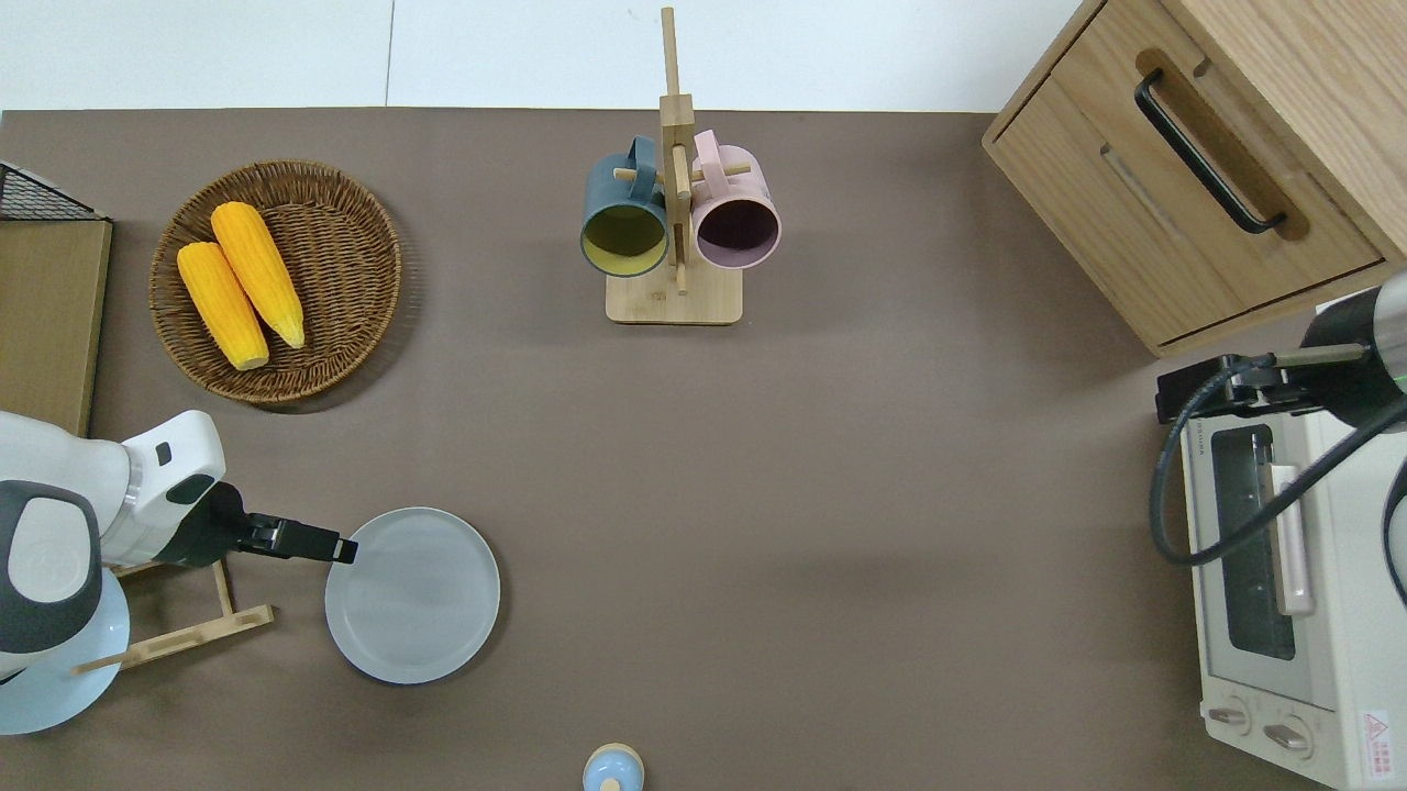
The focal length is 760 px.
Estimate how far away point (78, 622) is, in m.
0.489
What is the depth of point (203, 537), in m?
0.618
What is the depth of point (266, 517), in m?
0.680
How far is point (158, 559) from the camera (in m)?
0.609
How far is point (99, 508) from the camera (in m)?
0.543
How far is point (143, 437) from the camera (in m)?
0.596
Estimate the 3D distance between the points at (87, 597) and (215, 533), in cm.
13.6
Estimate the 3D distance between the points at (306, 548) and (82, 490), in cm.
17.1
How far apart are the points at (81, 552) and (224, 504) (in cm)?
14.0
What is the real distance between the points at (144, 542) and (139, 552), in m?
0.011
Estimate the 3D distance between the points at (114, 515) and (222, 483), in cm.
10.1
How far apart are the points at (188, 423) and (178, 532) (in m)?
0.089
